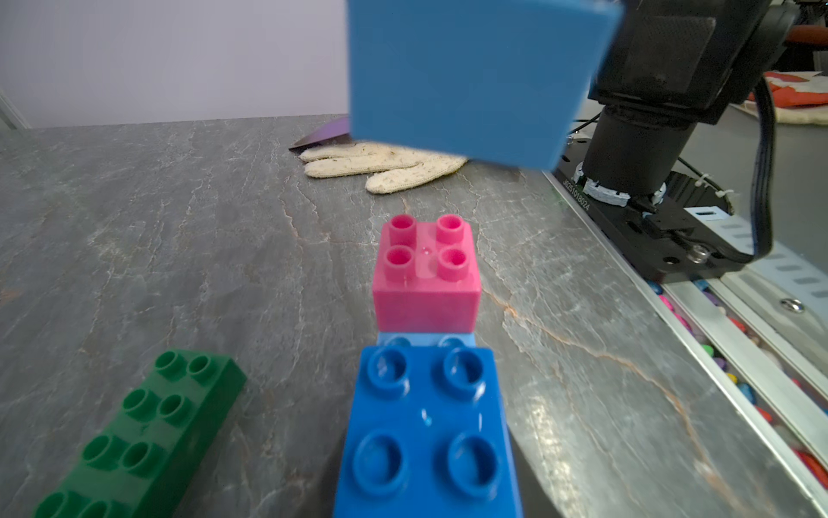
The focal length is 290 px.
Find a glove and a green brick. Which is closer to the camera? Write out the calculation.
Glove: at (409, 168), depth ≈ 28.8 cm
Green brick: at (130, 475), depth ≈ 10.2 cm
Depths: 10.2 < 28.8
Answer: green brick
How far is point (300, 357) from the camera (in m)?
0.154
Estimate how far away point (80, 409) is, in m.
0.138
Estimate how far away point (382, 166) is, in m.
0.292
